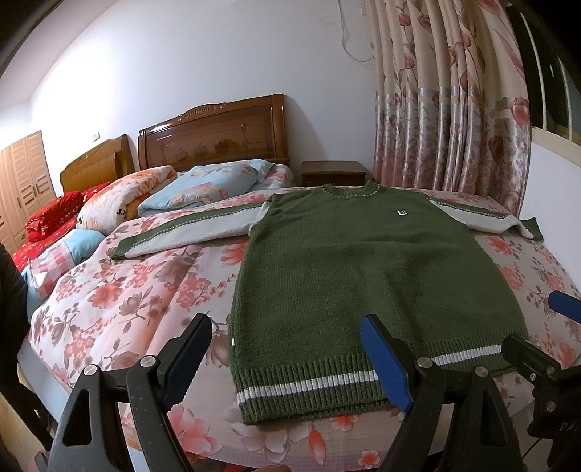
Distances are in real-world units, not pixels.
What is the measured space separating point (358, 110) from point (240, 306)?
5.986 ft

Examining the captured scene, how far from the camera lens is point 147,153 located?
175.6 cm

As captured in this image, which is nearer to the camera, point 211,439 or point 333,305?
point 211,439

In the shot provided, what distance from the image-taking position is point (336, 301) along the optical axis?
25.1 centimetres

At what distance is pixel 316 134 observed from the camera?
64.72 inches

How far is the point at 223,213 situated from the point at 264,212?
0.340 feet

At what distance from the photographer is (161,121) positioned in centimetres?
165.7

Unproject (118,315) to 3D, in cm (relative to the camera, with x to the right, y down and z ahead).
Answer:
(-25.7, 9.5, 26.2)

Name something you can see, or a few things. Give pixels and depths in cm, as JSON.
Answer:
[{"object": "nightstand", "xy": [332, 173], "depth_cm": 150.7}, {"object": "wooden headboard", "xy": [214, 138], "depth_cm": 166.0}, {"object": "bed", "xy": [120, 301], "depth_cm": 28.9}, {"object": "folded quilt", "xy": [120, 203], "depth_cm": 92.6}, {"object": "green knit sweater", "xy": [367, 276], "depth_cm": 27.3}]

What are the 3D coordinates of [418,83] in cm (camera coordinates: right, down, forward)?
(57.2, -73.2, 61.9)

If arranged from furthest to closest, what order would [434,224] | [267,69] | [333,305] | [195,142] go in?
[195,142]
[267,69]
[434,224]
[333,305]

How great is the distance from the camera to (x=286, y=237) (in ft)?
1.21

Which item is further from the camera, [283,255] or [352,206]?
[352,206]

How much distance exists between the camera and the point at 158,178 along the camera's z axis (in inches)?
47.74

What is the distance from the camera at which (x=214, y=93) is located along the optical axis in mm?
1502

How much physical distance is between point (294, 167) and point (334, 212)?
1.55m

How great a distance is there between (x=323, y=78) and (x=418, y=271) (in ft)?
5.84

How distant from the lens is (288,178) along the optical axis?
4.885 feet
